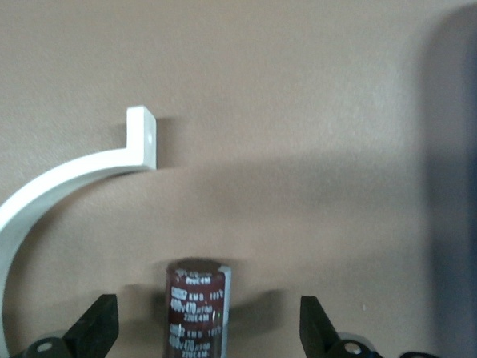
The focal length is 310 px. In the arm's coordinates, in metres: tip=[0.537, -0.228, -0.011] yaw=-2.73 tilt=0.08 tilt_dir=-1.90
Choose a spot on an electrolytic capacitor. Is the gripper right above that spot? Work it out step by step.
Electrolytic capacitor: at (197, 314)
Spot straight below the gripper: (208, 313)
Error right in the image ~ -0.004 m
Error up in the image ~ 0.013 m
Image right, in the arm's axes = (cos(yaw), sin(yaw)) = (cos(-2.73), sin(-2.73)) = (-0.916, -0.400)
Image up, in the arm's axes = (-sin(yaw), cos(yaw)) = (0.400, -0.916)
Move = error right * image right + error up * image up = -0.004 * (-0.916, -0.400) + 0.013 * (0.400, -0.916) = (0.009, -0.010) m
Target = tip + move = (0.537, -0.228) + (0.009, -0.010) = (0.546, -0.238) m
Distance to move = sqrt(0.009**2 + (-0.010)**2) = 0.013 m
Lined up (within 0.02 m)? 0.013 < 0.02, so yes
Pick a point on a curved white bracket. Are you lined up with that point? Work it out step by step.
Curved white bracket: at (26, 208)
Spot straight below the gripper: (208, 313)
Error right in the image ~ -0.077 m
Error up in the image ~ 0.059 m
Image right, in the arm's axes = (cos(yaw), sin(yaw)) = (cos(-2.73), sin(-2.73)) = (-0.916, -0.400)
Image up, in the arm's axes = (-sin(yaw), cos(yaw)) = (0.400, -0.916)
Move = error right * image right + error up * image up = -0.077 * (-0.916, -0.400) + 0.059 * (0.400, -0.916) = (0.094, -0.023) m
Target = tip + move = (0.537, -0.228) + (0.094, -0.023) = (0.631, -0.251) m
Distance to move = sqrt(0.094**2 + (-0.023)**2) = 0.097 m
Lined up (within 0.02 m)? 0.097 >= 0.02, so no
